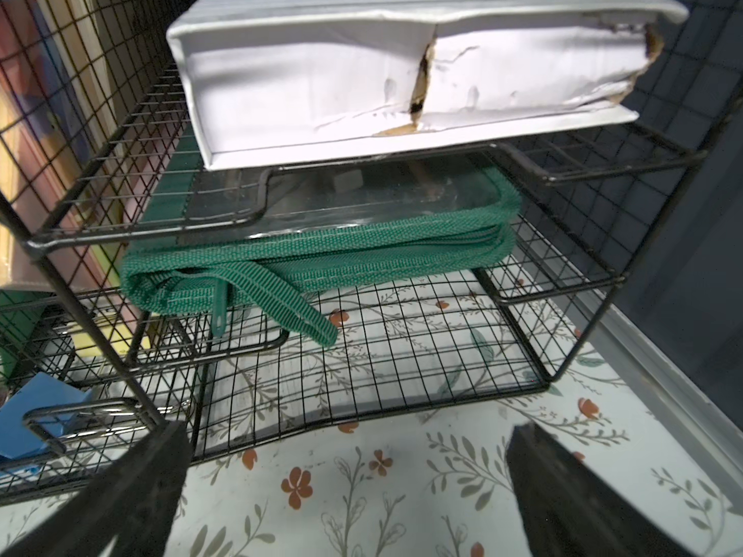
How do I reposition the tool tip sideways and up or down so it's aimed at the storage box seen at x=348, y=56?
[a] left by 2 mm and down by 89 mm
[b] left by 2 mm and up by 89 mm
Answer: [b]
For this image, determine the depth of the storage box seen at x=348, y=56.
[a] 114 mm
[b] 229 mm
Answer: [a]
